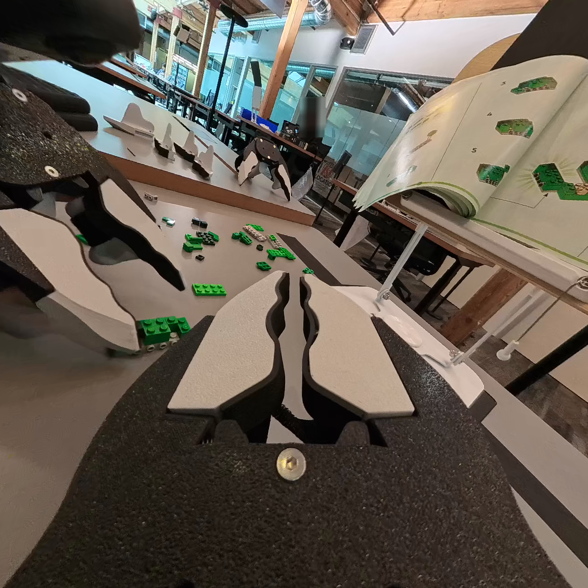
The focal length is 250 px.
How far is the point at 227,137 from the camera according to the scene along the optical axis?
14.542 feet

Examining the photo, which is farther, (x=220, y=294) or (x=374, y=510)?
(x=220, y=294)

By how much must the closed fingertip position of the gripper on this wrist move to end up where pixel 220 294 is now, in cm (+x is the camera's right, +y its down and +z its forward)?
(-7.8, 1.0, 11.7)

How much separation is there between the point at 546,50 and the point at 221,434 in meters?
0.472

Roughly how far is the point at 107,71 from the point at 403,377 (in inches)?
108.33

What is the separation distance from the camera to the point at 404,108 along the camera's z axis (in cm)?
412.1

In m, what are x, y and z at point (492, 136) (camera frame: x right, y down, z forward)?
(0.190, -0.151, 0.236)

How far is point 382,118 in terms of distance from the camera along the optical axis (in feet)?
14.370

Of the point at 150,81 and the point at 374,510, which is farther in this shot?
the point at 150,81

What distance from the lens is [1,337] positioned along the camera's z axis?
0.471 feet

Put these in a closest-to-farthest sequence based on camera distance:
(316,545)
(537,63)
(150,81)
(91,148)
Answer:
(316,545) → (91,148) → (537,63) → (150,81)

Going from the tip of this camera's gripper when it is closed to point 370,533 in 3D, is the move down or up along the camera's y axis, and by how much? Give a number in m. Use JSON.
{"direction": "down", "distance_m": 0.049}

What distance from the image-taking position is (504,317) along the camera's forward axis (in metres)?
2.864

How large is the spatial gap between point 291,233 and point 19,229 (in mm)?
463

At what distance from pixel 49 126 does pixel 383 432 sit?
219 millimetres

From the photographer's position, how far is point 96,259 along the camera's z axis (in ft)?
0.645

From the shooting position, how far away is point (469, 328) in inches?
81.28

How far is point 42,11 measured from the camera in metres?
0.083

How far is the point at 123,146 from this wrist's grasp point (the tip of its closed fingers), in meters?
0.497

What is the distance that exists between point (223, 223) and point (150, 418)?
1.348 ft

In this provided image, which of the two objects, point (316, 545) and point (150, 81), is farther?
point (150, 81)

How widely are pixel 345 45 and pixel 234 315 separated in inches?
259.63

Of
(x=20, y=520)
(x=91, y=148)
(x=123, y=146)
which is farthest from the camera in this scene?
(x=123, y=146)

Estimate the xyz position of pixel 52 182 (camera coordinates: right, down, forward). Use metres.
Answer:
(-0.129, -0.059, 0.131)

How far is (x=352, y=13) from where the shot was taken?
14.059 feet

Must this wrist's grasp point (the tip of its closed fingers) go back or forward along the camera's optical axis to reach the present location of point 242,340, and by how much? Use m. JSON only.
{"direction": "back", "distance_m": 0.060}

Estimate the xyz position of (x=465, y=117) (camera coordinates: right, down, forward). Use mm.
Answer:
(183, -188, 263)
